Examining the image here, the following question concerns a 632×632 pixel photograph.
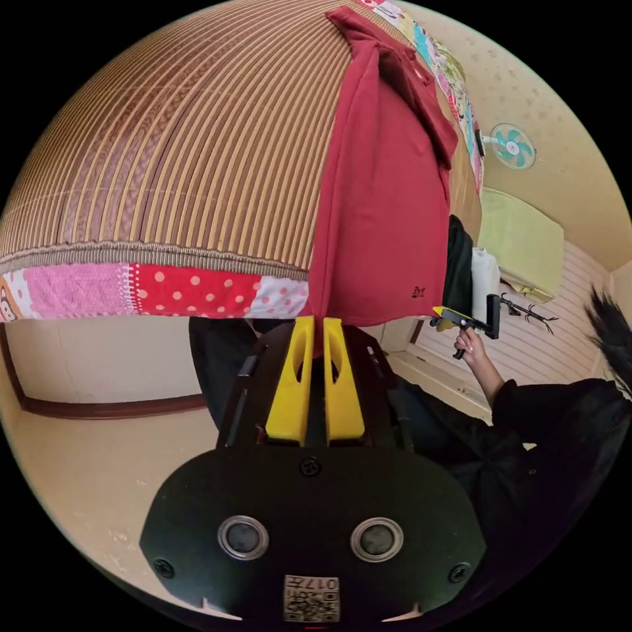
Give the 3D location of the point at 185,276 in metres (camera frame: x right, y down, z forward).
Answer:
(-0.109, -0.037, 0.126)

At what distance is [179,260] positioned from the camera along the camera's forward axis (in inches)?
4.56

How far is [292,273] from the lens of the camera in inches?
7.27

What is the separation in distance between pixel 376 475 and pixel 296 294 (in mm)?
188

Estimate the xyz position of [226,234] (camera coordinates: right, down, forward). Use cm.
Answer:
(-7.5, -7.2, 13.2)

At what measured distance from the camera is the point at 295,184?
0.15 metres

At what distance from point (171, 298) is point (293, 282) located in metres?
0.12

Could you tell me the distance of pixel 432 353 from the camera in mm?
2294

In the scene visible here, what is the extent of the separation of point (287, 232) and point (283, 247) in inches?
0.62

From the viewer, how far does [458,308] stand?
0.61 meters

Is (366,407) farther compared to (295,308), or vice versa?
(295,308)

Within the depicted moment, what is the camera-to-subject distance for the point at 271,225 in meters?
0.15

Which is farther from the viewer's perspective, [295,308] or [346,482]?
[295,308]

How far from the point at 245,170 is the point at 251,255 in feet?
0.25

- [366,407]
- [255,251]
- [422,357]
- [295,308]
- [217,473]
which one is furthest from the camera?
[422,357]

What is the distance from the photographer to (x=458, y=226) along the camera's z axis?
16.69 inches

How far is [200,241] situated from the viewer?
12.1 centimetres
